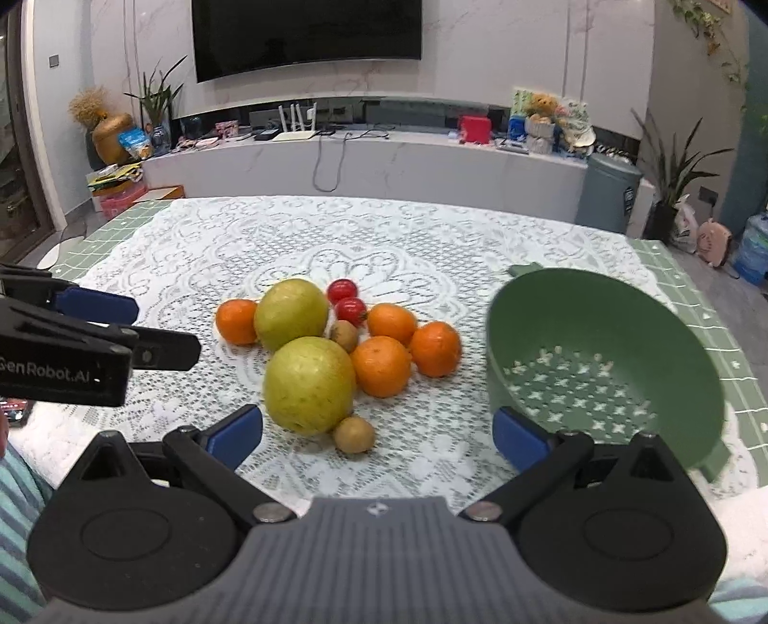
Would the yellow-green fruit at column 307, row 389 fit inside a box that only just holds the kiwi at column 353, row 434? no
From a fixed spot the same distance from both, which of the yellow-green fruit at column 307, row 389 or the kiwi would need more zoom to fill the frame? the kiwi
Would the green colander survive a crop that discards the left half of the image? yes
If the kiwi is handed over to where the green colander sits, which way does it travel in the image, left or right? right
